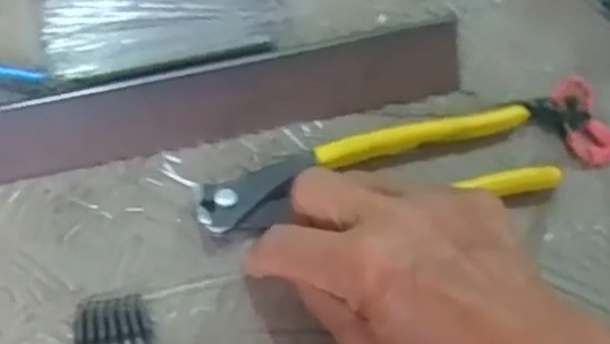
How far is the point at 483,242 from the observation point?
276 millimetres

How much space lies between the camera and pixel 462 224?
0.28 m

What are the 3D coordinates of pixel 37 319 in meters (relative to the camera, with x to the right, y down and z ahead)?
(-0.117, 0.064, 0.303)

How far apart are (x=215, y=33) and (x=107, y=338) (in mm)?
178

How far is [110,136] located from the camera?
0.35 meters

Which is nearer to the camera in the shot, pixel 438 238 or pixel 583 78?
pixel 438 238

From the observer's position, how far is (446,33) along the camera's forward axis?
39.6 centimetres

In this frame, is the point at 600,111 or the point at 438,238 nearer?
the point at 438,238

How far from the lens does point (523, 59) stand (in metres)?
0.43

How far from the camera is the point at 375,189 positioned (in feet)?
0.94

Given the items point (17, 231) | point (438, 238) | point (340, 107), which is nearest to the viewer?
point (438, 238)

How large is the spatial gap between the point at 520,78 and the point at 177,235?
0.20 m

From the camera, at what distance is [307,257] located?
0.909 feet

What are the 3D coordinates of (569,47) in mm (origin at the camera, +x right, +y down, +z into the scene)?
(135, -63, 433)

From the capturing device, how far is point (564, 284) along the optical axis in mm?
348

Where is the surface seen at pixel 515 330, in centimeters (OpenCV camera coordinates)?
(6.8, 5.4, 25.8)

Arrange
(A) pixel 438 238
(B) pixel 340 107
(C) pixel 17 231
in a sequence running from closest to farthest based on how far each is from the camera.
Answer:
(A) pixel 438 238
(C) pixel 17 231
(B) pixel 340 107

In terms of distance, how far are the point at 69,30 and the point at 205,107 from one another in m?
0.09

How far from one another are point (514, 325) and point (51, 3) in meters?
0.29

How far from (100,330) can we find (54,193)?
79mm

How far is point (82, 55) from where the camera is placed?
1.253 ft

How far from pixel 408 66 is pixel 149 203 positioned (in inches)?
5.88
